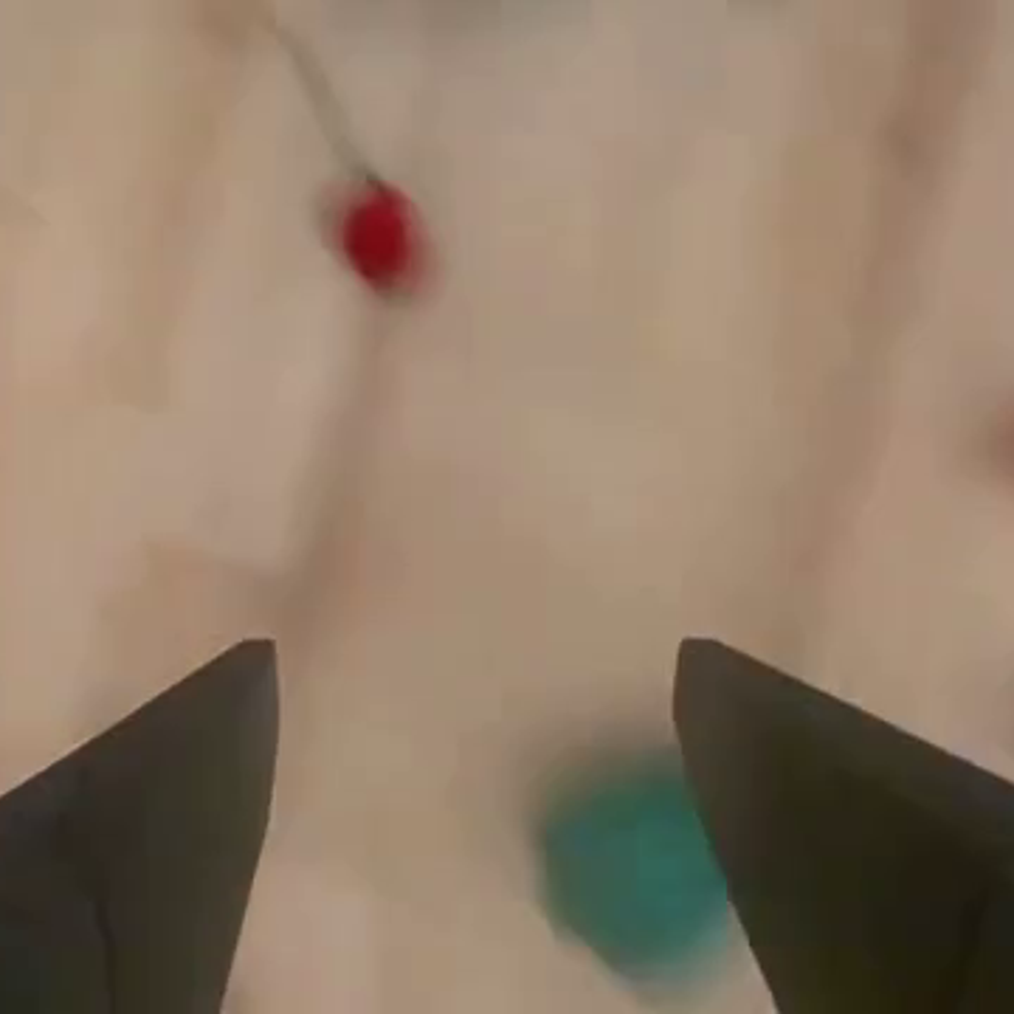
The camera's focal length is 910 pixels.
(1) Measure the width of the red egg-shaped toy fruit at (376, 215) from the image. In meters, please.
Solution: 0.021 meters
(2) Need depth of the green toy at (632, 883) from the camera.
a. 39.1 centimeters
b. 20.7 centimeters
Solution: b
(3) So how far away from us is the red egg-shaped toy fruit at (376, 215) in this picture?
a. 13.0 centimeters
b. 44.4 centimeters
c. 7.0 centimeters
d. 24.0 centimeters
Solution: d
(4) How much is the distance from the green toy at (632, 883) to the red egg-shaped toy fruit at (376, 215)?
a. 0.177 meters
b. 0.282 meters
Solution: a
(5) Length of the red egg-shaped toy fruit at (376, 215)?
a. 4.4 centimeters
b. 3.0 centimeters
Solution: b
